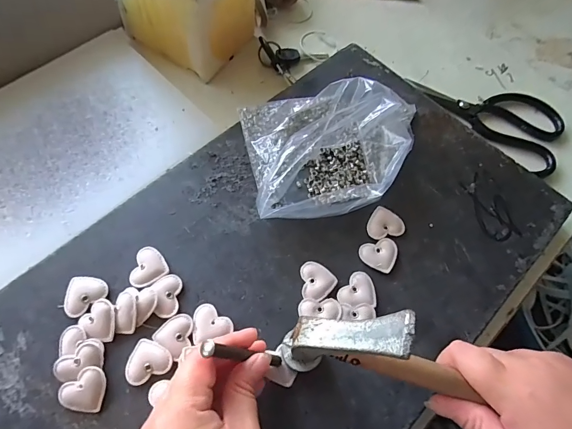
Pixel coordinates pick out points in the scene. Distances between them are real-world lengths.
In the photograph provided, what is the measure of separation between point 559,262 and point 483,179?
39.0cm

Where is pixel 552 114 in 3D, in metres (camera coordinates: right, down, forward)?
(0.313, -0.117, 0.435)

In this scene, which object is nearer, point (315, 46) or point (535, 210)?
point (535, 210)

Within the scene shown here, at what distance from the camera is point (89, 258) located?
1.038 feet

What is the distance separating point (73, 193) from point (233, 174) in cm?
14.8

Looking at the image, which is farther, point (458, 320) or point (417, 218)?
point (417, 218)

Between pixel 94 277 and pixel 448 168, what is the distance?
34.4cm

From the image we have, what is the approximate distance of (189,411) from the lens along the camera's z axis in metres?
0.196

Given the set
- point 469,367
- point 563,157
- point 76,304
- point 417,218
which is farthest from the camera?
point 563,157

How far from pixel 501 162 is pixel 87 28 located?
505mm

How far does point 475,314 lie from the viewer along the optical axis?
0.316 meters

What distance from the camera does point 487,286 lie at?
1.072 feet

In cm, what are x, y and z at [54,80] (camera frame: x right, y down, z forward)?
(-24.8, -14.4, 39.8)

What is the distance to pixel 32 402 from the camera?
271mm

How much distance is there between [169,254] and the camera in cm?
32.1

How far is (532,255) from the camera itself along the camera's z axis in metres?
0.340

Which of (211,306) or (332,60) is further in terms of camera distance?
(332,60)

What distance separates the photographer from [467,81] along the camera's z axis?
0.463 metres

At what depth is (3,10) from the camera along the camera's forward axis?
1.248ft

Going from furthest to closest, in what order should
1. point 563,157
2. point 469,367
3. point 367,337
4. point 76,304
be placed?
point 563,157, point 76,304, point 469,367, point 367,337

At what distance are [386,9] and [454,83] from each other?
14.4cm

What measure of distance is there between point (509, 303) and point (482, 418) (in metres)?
0.157

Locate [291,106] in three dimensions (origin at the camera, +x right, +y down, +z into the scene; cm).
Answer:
(0.5, -11.0, 38.0)
